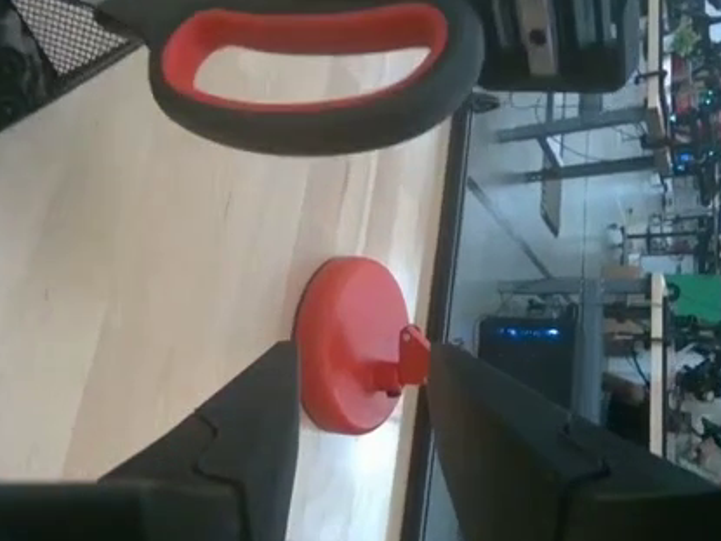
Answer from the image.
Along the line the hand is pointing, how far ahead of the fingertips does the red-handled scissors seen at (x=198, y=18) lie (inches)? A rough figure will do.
2 in or so.
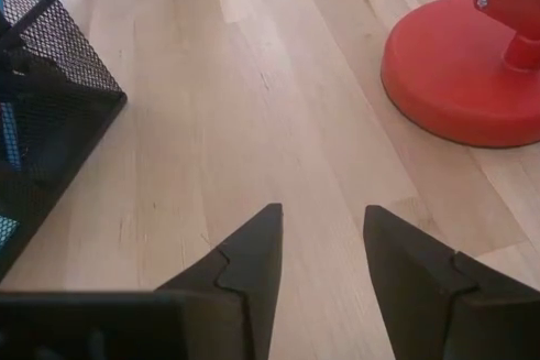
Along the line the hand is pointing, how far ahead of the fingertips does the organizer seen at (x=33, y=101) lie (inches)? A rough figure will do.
6 in or so.
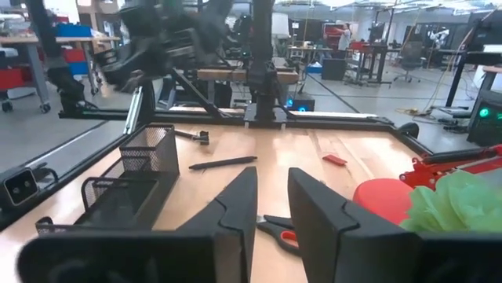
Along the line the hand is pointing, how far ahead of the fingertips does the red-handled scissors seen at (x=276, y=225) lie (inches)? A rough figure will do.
7 in or so.
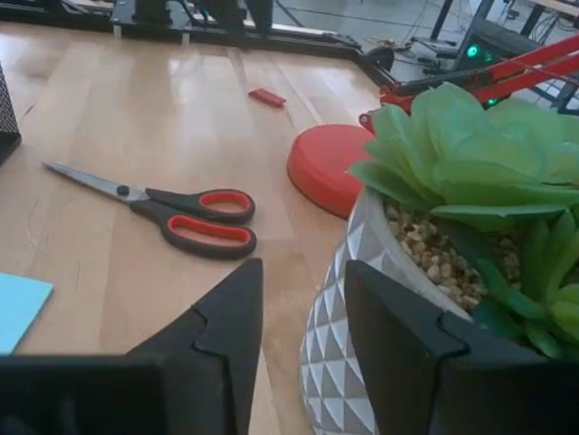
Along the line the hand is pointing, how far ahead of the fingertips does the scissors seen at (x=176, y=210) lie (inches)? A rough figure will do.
7 in or so.
